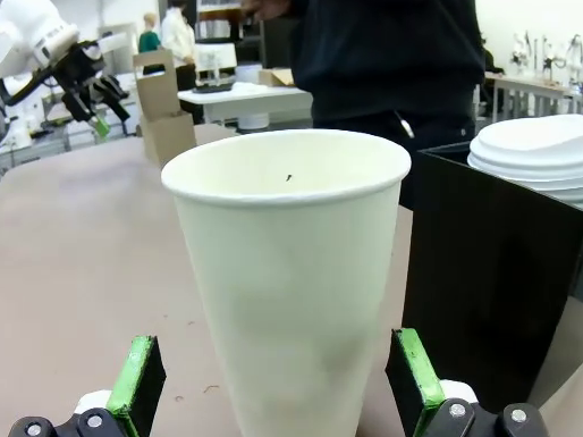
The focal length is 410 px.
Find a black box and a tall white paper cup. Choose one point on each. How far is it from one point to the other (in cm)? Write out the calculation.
Black box: at (491, 265), depth ≈ 18.9 cm
Tall white paper cup: at (287, 299), depth ≈ 12.6 cm
Difference in the image plane ≈ 11.1 cm
Depth difference = 18.9 - 12.6 = 6.3 cm
Straight-line distance = √(difference in the image plane² + depth difference²) = √(11.1² + 6.3²) = 12.8 cm
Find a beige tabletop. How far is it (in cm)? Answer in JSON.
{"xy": [44, 299], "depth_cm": 38.1}
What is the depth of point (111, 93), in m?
0.74
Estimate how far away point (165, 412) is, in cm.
24.5
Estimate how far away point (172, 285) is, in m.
0.39
